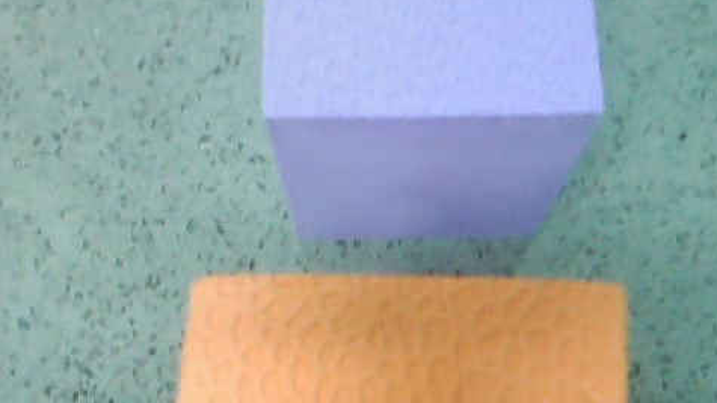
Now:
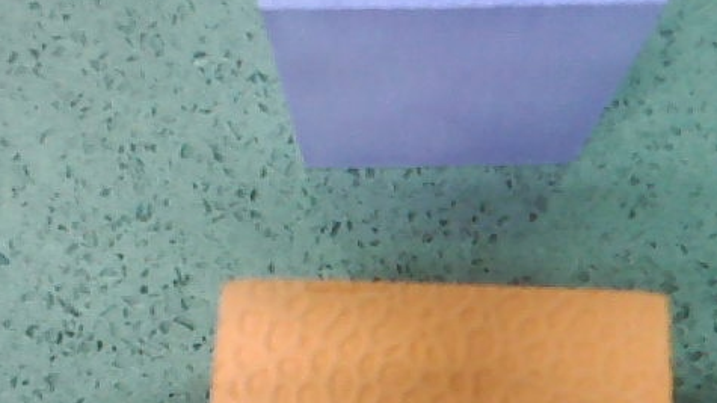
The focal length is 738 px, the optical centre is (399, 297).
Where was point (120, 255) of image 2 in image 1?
[131, 321]
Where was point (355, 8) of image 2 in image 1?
[344, 118]
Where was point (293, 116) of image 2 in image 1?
[288, 196]
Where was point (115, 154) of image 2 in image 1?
[128, 228]
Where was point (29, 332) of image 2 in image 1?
[47, 392]
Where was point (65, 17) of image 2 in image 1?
[85, 105]
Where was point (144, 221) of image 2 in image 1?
[153, 289]
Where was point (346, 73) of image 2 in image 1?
[336, 166]
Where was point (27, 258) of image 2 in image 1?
[47, 324]
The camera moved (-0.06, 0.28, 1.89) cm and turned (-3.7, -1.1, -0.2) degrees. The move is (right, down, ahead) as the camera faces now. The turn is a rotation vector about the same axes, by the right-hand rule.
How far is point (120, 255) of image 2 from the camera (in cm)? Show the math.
Match in image 1: (131, 321)
Lens distortion: small
Without the rotation = (131, 321) rotated by (3.7, 1.1, 0.2) degrees = (147, 272)
Parallax in x = 147 - 120 = 27 px
Pixels from centre = 147 - 399 = -252 px
Depth = (focal length * move right - pixels from centre * move ahead) / parallax = (738 * (-0.06) - (-252) * 1.89) / 27 = (-44.28 - (-476.28)) / 27 = 432 / 27 = 16.0 cm
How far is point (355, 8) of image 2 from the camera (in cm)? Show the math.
Match in image 1: (344, 118)
Lens distortion: small
Without the rotation = (344, 118) rotated by (3.7, 1.1, 0.2) degrees = (358, 67)
Parallax in y = 67 - 8 = 59 px
Pixels from centre = 67 - 297 = -230 px
Depth = (focal length * move down - pixels from centre * move ahead) / parallax = (738 * 0.28 - (-230) * 1.89) / 59 = (206.64 - (-434.7)) / 59 = 641.34 / 59 = 10.9 cm
